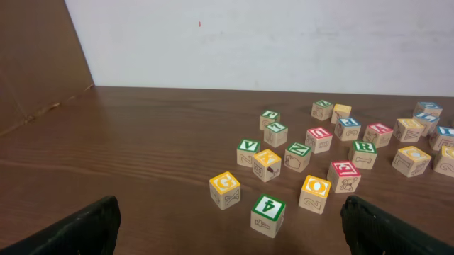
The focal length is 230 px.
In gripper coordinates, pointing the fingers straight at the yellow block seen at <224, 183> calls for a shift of 0.5 cm left and 11.8 cm down.
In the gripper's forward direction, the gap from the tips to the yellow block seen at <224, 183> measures 15.9 cm.
